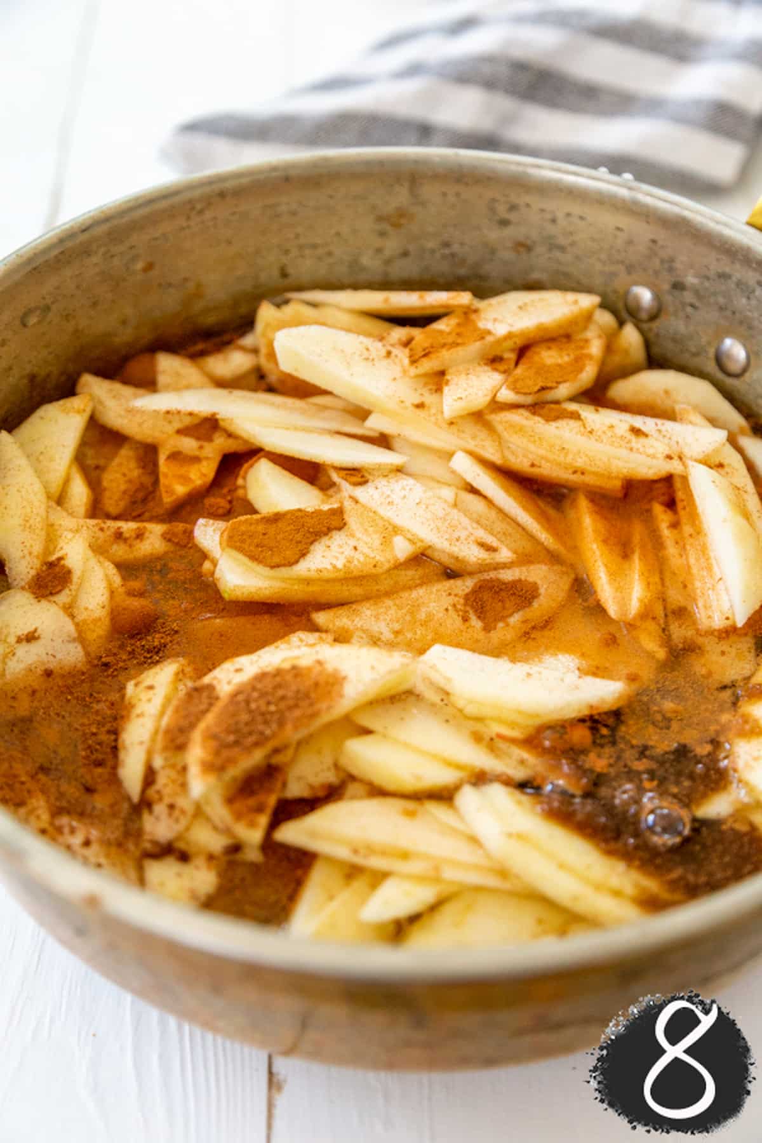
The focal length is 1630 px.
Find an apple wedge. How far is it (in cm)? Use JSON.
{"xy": [456, 611], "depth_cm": 45.6}
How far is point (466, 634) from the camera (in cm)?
45.2
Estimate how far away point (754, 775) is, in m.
0.408
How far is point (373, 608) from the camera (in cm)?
45.6
